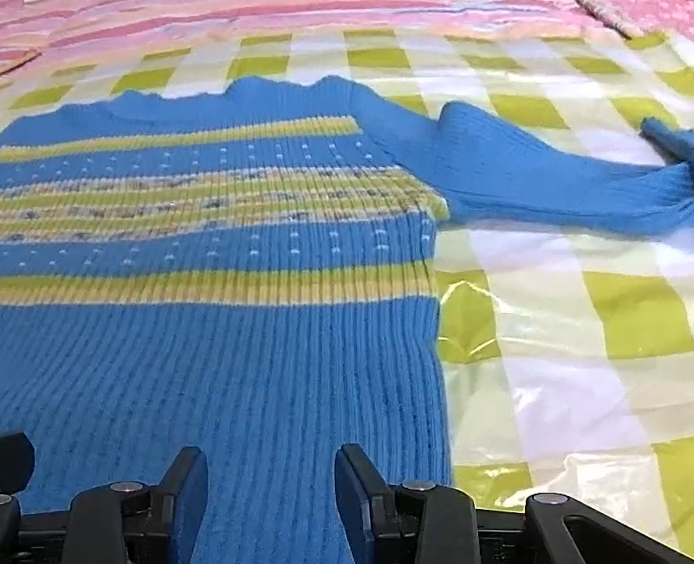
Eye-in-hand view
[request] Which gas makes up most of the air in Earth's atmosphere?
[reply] Nitrogen makes up most of the air in Earth's atmosphere.
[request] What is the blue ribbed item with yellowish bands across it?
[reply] It is a long-sleeved knit sweater.
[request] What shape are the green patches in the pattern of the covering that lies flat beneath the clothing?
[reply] The green patches are squares or rectangles.
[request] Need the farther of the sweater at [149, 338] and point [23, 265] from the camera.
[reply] point [23, 265]
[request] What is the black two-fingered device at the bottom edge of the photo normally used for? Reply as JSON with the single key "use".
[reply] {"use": "gripping and picking up objects"}
